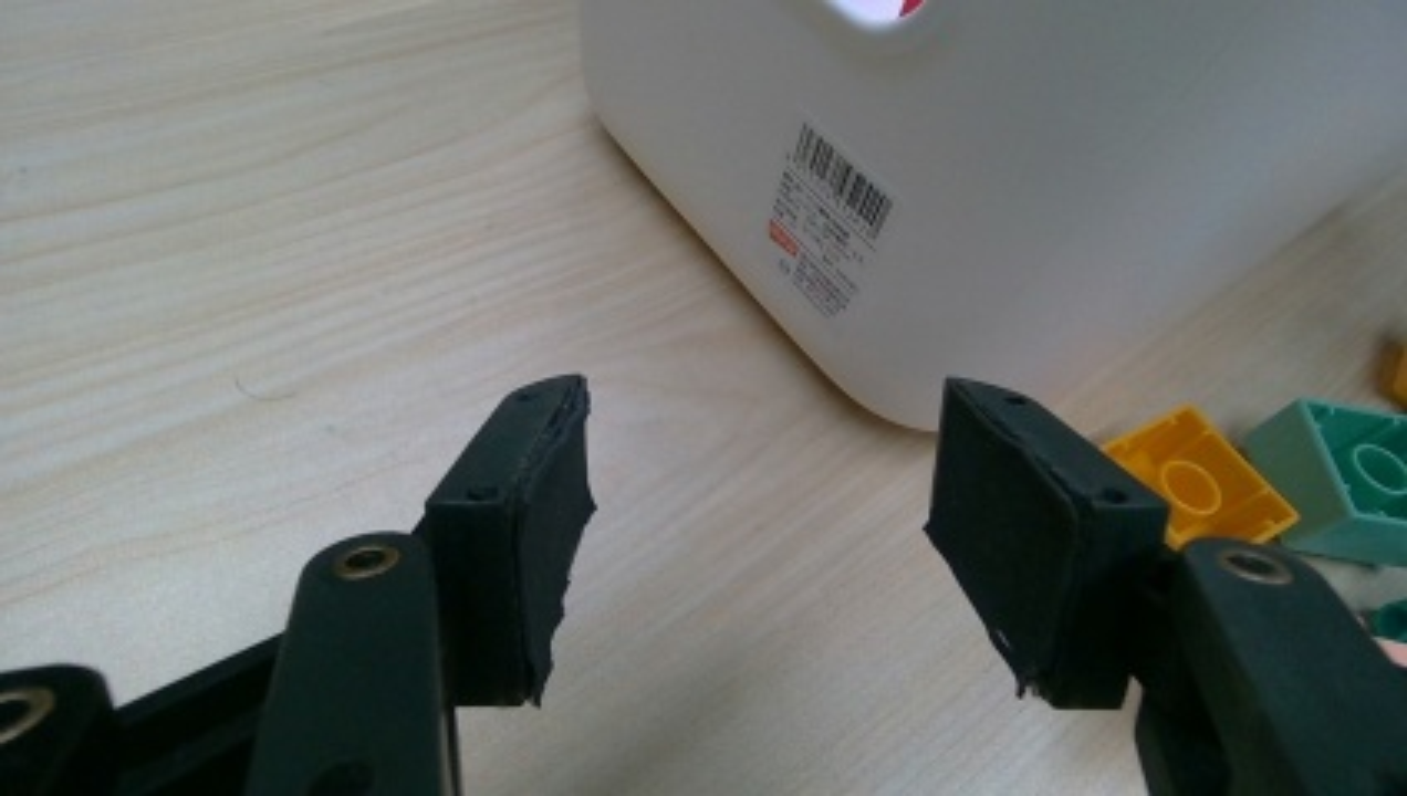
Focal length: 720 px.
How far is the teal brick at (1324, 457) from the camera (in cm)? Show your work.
Actual size ≈ 3.6 cm
Endpoints: (1324, 402), (1324, 555)
Size in pixels = 555 - 402 = 153 px
Distance from the camera = focal length × actual size / size in pixels = 720 × 3.6 / 153 = 16.9 cm
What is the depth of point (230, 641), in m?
0.131
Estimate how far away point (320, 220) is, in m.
0.191
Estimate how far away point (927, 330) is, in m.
0.139
